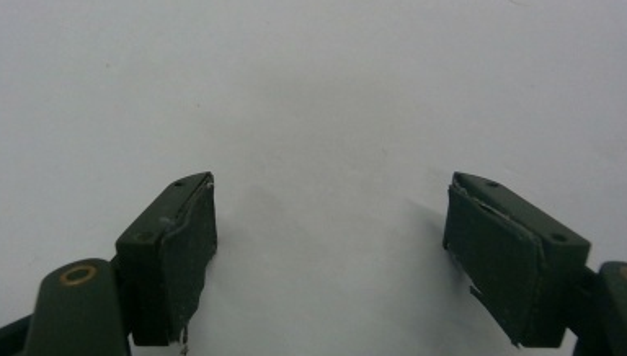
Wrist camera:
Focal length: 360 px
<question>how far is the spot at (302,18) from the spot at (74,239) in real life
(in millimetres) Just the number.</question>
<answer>124</answer>
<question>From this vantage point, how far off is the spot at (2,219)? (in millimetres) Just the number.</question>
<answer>107</answer>
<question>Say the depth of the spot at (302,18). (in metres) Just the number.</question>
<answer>0.157</answer>
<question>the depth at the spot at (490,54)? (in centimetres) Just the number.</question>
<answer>15.2</answer>
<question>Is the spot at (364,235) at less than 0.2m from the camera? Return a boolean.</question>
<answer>true</answer>
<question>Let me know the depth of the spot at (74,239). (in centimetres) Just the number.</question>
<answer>10.5</answer>
